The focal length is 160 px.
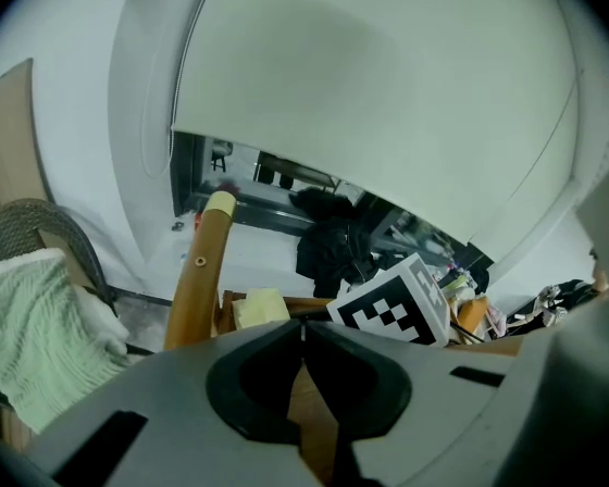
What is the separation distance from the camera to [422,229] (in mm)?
1432

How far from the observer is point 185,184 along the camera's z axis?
0.548 m

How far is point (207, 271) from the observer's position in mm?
102

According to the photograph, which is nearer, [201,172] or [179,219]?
[179,219]

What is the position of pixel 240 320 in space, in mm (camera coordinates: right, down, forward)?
(-83, 101, 196)

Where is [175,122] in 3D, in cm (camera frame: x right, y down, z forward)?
(-34.9, -33.1, 31.3)

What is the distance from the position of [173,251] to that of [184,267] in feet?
1.739

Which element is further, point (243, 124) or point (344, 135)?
point (344, 135)

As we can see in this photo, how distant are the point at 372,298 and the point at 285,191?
1053 mm

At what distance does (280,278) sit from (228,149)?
107.3cm

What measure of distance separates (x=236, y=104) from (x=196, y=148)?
34.0cm

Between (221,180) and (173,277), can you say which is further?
(221,180)

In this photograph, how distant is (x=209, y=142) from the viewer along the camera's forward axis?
68.5cm

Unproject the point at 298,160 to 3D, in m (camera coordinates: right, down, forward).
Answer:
(-0.017, -0.247, 0.455)

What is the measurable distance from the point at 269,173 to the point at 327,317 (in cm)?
122.7

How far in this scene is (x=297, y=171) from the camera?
126.8 cm

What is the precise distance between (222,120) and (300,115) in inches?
8.14

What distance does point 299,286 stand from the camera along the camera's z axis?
61.3 cm

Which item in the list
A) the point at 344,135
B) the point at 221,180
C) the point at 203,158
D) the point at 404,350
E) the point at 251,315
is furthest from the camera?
the point at 221,180

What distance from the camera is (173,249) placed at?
48.4cm

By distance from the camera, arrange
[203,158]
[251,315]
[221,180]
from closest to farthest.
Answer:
[251,315], [203,158], [221,180]

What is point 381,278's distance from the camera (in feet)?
0.338

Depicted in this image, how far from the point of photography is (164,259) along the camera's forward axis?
44.8 centimetres
